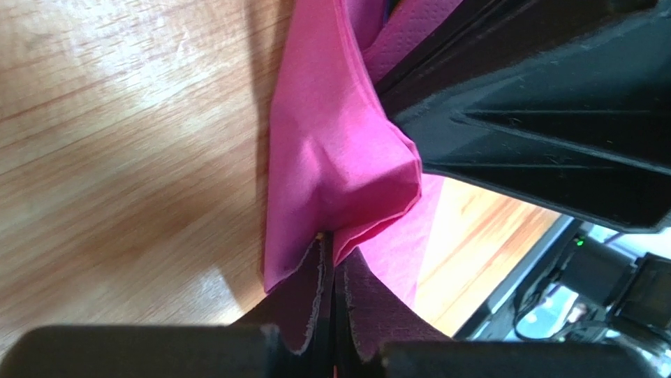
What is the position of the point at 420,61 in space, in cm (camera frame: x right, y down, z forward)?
(2.0, -3.0, 10.7)

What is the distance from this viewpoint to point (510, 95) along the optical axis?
0.317 feet

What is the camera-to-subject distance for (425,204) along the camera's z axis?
179mm

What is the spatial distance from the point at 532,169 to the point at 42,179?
0.109 metres

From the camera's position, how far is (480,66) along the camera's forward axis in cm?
9.1

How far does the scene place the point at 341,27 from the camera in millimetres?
97

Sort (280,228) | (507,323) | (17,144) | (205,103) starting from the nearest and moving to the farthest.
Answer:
1. (17,144)
2. (205,103)
3. (280,228)
4. (507,323)

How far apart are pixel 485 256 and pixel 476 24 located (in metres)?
0.244

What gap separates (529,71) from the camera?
0.084 meters

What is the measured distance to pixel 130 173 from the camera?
92 millimetres

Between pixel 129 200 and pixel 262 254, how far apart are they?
0.049m

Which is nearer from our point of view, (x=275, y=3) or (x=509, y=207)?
(x=275, y=3)

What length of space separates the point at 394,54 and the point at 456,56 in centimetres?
2.6

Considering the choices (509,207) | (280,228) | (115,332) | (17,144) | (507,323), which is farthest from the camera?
(507,323)

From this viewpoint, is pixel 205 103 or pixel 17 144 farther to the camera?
pixel 205 103

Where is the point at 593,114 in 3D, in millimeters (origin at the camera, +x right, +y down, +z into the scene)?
(55, -16, 97)

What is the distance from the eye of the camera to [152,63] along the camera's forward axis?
84mm

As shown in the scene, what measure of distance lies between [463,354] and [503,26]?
0.246ft

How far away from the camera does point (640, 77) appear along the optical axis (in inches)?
3.40

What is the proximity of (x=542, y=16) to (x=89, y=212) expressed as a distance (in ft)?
0.307

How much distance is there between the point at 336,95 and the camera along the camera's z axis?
102 millimetres

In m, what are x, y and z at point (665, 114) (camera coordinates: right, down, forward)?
(0.069, -0.015, 0.093)

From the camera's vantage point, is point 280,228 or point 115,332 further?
point 280,228
